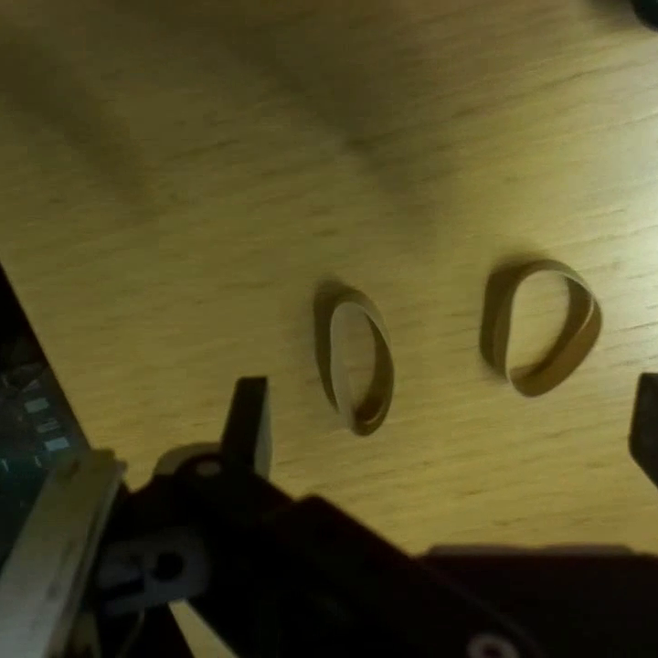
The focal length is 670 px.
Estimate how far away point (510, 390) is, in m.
0.258
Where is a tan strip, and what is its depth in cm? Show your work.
Location: (535, 377)
Opposite edges: (491, 364), (580, 277)
Size in the image = √((580 − 491)² + (364 − 277)²) = 124 px
Actual size ≈ 4.5 cm
Depth = focal length × actual size ÷ size in the image = 670 × 4.5 ÷ 124 = 24.3 cm
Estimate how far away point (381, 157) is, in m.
0.234
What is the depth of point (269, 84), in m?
0.229
